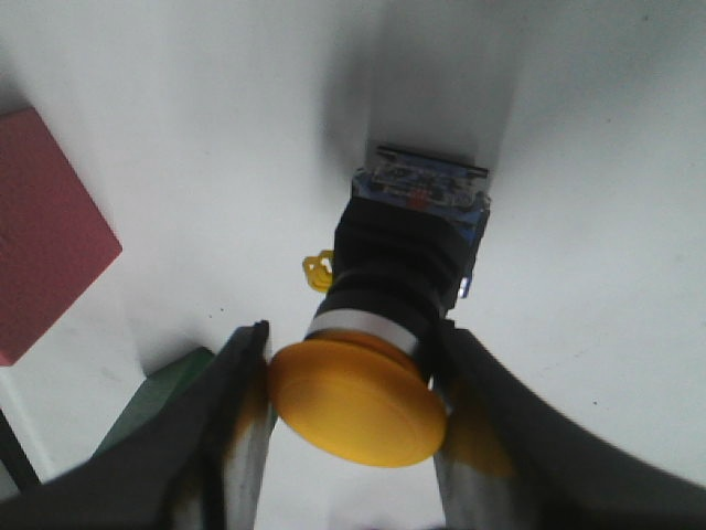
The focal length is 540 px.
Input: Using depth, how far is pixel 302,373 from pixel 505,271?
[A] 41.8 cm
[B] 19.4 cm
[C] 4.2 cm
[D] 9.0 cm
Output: [D]
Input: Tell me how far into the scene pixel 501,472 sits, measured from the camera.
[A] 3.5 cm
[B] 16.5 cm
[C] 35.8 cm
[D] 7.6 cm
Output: [D]
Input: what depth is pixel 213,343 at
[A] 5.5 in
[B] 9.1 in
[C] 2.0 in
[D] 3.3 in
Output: [B]
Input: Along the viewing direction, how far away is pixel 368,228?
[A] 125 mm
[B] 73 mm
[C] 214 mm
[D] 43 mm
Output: [A]
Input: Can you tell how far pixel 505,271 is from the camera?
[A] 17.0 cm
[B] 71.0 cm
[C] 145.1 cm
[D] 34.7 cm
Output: [A]
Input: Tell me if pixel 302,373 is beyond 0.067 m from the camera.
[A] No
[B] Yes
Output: [B]
